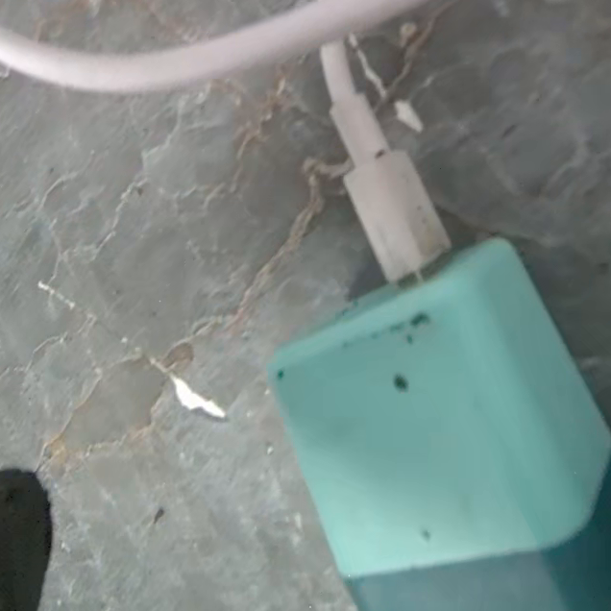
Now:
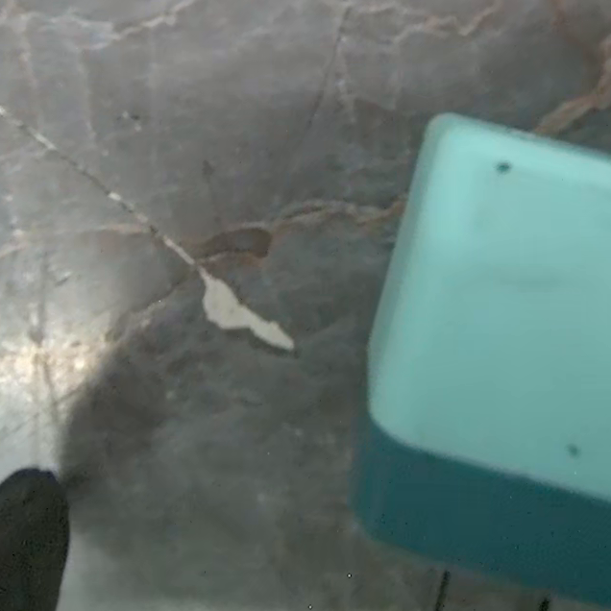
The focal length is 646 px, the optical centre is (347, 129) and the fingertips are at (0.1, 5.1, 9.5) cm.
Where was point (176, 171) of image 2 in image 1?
[141, 318]
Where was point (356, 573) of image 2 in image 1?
[311, 574]
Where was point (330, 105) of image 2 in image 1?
[190, 257]
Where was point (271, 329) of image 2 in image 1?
[211, 405]
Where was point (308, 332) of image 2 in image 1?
[228, 404]
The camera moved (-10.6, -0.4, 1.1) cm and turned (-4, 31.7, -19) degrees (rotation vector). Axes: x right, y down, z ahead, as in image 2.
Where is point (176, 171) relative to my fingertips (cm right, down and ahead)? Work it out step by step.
In image 1: (141, 318)
Lens distortion: small
Corrected for the turn = (141, 318) rotated by (4, -31.7, 19) degrees = (-471, 158)
Shift in x = -471 - 176 = -647 px
Pixels from centre = -471 - 347 = -818 px
Depth = (focal length × move right - pixels from centre × move ahead) / shift = (646 × (-10.6) - (-818) × 1.1) / (-647) = (-6847.6 - (-899.8)) / (-647) = -5947.8 / (-647) = 9.2 cm
Right of the camera = (x - centre x) × depth / focal length = (176 - 347) × 9.2 / 646 = -2.4 cm
Down from the camera = (y - centre y) × depth / focal length = (171 - 129) × 9.2 / 646 = 0.6 cm
Offset = (right, down, depth) - fingertips = (-2.4, 0.6, 9.2) - (0.1, 5.1, 9.5) = (-2.5, -4.5, -0.3) cm
Between the fingers? no
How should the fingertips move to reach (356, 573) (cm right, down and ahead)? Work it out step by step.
In image 1: (311, 574)
Lens distortion: small
Corrected for the turn = (311, 574) rotated by (4, -31.7, 19) degrees = (-275, 515)
Shift in x = -275 - 356 = -631 px
Pixels from centre = -275 - 347 = -622 px
Depth = (focal length × move right - pixels from centre × move ahead) / shift = (646 × (-10.6) - (-622) × 1.1) / (-631) = (-6847.6 - (-684.2)) / (-631) = -6163.4 / (-631) = 9.8 cm
Right of the camera ≈ 0.1 cm
Down from the camera ≈ 6.3 cm
Offset = (right, down, depth) - fingertips = (0.1, 6.3, 9.8) - (0.1, 5.1, 9.5) = (0.0, 1.2, 0.3) cm
Between the fingers? maybe
